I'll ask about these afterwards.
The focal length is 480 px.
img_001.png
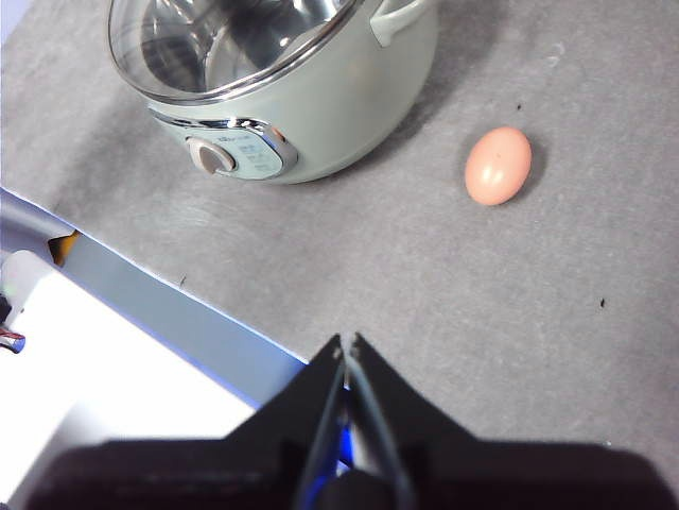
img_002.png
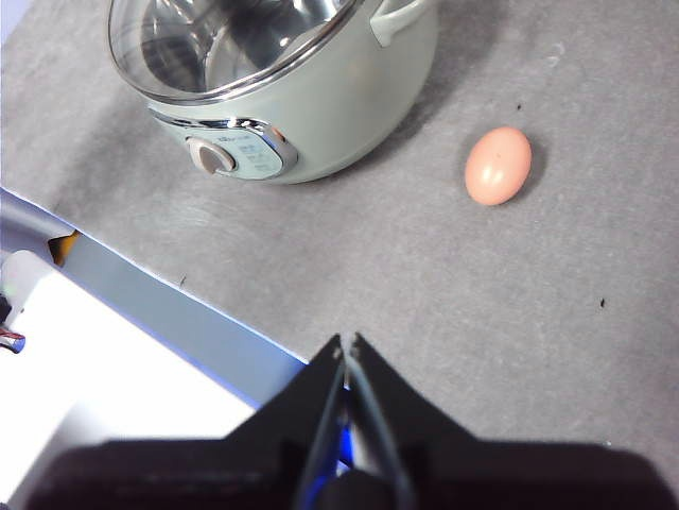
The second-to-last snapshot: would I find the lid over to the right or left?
left
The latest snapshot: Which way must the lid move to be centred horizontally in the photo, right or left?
right
